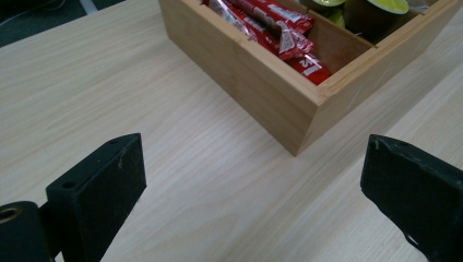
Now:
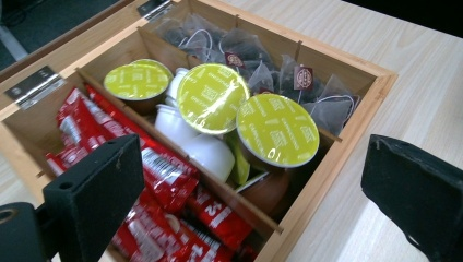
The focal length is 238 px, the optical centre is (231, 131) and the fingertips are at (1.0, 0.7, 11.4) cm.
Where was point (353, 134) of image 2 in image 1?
[433, 13]
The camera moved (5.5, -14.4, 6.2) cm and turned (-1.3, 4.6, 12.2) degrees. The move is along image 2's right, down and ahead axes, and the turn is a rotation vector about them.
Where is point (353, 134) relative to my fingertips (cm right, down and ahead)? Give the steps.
In image 1: (433, 13)
Lens distortion: small
Corrected for the turn = (433, 13) rotated by (1.3, -4.6, -12.2) degrees = (377, -23)
Parallax in y = -23 − 134 = -157 px
Pixels from centre = -23 − 131 = -154 px
Depth = (focal length × move down − pixels from centre × move ahead) / parallax = (238 × (-14.4) − (-154) × 6.2) / (-157) = (-3427.2 − (-954.8)) / (-157) = -2472.4 / (-157) = 15.7 cm
Right of the camera = (x − centre x) × depth / focal length = (353 − 231) × 15.7 / 238 = 8.0 cm
Down from the camera = (y − centre y) × depth / focal length = (134 − 131) × 15.7 / 238 = 0.2 cm
Offset = (right, down, depth) − fingertips = (8.0, 0.2, 15.7) − (1.0, 0.7, 11.4) = (7.0, -0.5, 4.3) cm
Is that point where the fingertips would close? no
